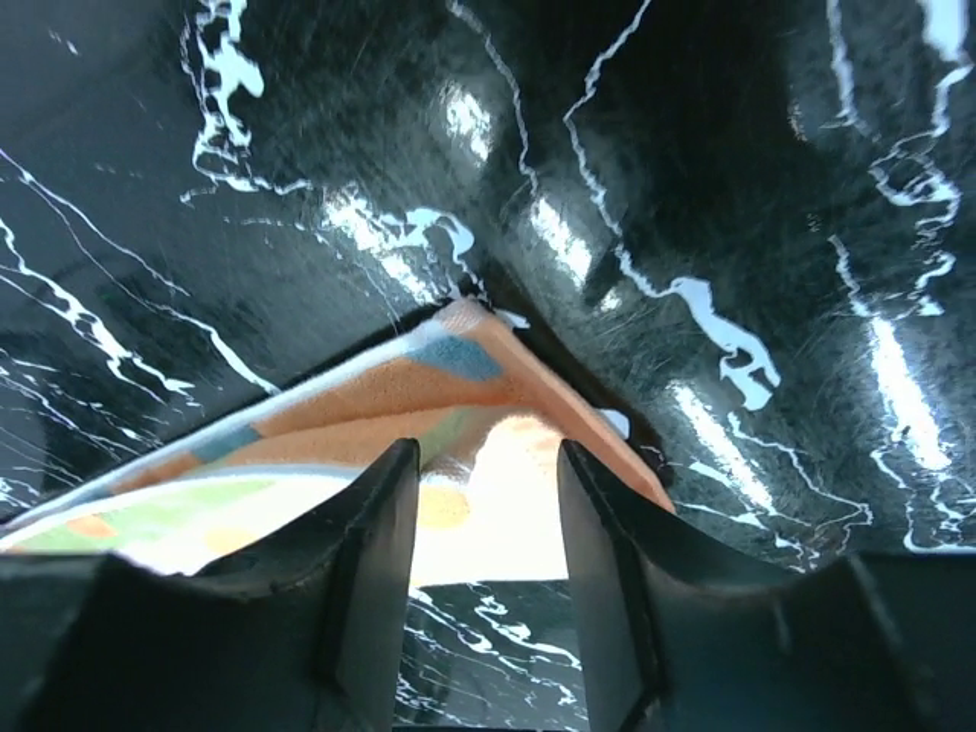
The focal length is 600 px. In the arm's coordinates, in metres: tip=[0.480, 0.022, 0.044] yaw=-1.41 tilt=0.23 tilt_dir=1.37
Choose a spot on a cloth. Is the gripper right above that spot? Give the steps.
Cloth: at (455, 385)
Where the gripper would land: (509, 370)
Offset right in the picture ~ -0.016 m
Offset up in the picture ~ -0.009 m
Picture right, in the arm's axes = (cos(yaw), sin(yaw)) = (cos(-1.41), sin(-1.41)) = (0.160, -0.987)
Picture up, in the arm's axes = (-sin(yaw), cos(yaw)) = (0.987, 0.160)
Move = offset right * picture right + offset up * picture up = -0.016 * (0.160, -0.987) + (-0.009) * (0.987, 0.160) = (-0.011, 0.014) m
New position = tip + move = (0.480, 0.022) + (-0.011, 0.014) = (0.469, 0.036) m
Distance to move = sqrt((-0.011)**2 + 0.014**2) = 0.018 m
Lined up (within 0.02 m)? 0.018 < 0.02, so yes
